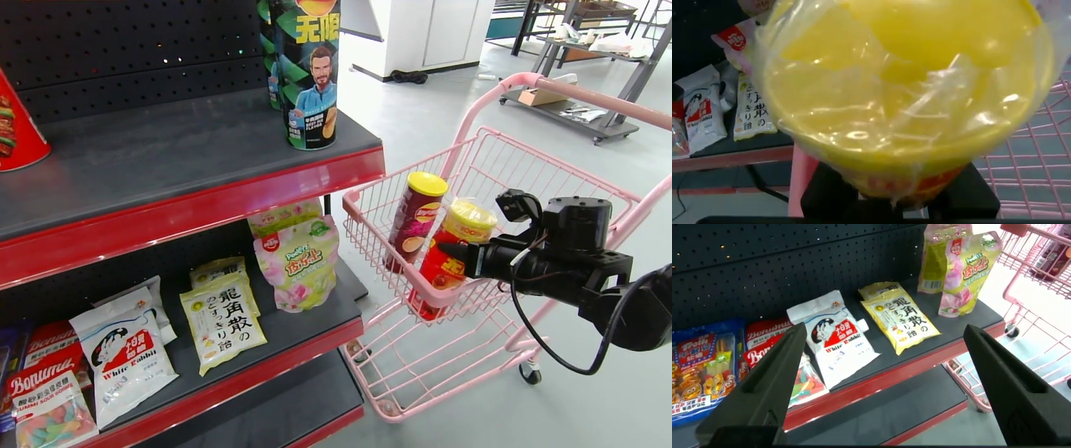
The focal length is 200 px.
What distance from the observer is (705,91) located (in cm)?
54.2

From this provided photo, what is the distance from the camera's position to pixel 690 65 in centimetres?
64.3

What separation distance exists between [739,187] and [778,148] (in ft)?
2.447

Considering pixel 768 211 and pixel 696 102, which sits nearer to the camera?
pixel 696 102

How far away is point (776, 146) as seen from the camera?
445 millimetres

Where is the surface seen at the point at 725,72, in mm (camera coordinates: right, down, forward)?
(-405, -111, 569)

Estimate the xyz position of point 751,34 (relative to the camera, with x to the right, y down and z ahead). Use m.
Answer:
(-0.183, -0.119, 0.313)

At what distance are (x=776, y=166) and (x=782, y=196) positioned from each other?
0.137 meters

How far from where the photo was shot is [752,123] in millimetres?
469

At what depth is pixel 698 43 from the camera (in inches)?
21.95

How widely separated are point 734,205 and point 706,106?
773mm

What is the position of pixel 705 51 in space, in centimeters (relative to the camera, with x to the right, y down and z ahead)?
(-47.7, -17.4, 58.9)

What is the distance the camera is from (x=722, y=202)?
3.537 ft

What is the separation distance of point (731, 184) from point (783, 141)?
0.797 metres

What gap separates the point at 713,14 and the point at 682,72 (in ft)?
1.114

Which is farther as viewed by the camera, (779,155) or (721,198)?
(721,198)

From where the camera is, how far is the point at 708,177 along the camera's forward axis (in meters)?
1.064

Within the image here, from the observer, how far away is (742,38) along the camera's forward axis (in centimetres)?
31.8

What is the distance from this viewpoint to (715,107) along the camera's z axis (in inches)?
20.53
